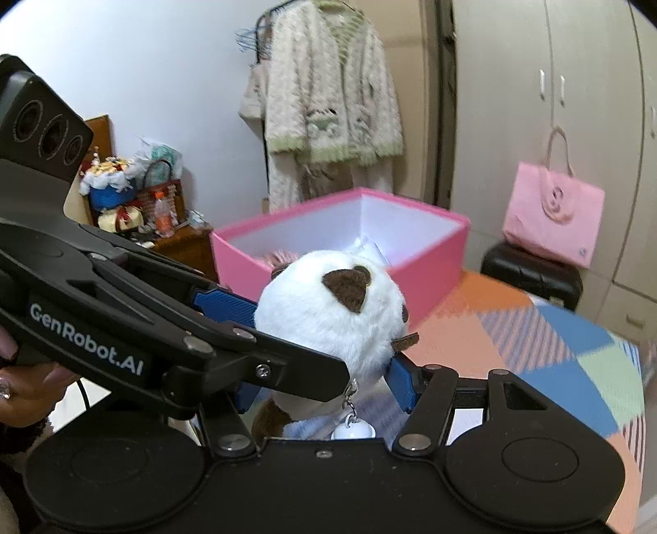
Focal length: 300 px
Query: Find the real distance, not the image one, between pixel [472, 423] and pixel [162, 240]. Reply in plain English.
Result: The 3D distance between pixel [472, 423] and pixel [162, 240] comes to 1.099 meters.
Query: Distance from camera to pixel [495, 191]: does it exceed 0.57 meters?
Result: Yes.
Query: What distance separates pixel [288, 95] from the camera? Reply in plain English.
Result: Seen from the camera, pixel [288, 95] lies at a depth of 0.827 meters.
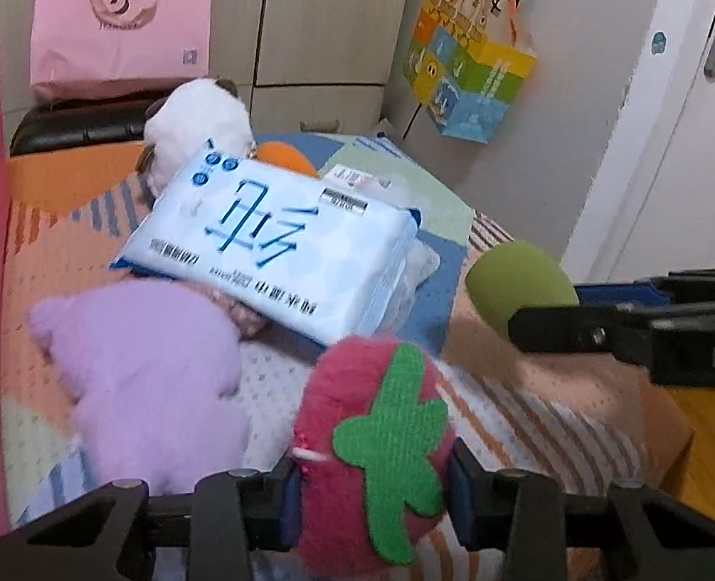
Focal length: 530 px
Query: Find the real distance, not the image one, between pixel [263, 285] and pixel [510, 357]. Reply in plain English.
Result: The 3D distance between pixel [263, 285] and pixel [510, 357] comes to 0.131 meters.
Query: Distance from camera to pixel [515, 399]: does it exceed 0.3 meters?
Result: No.
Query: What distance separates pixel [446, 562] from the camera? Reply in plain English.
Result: Seen from the camera, pixel [446, 562] lies at a depth of 0.166 meters.
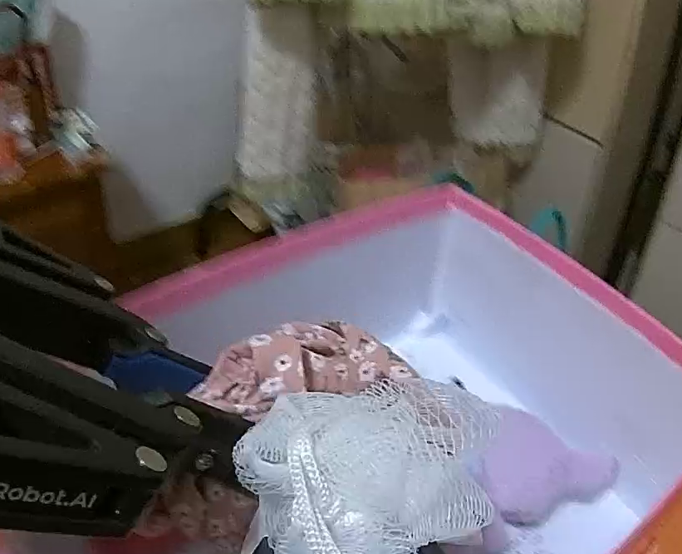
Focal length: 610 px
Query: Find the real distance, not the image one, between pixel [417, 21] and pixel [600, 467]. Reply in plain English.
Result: The 3D distance between pixel [417, 21] and pixel [600, 467] comes to 0.698 meters.
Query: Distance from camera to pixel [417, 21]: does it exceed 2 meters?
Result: No.
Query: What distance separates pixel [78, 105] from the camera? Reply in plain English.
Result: Seen from the camera, pixel [78, 105] lies at a depth of 1.255 meters.
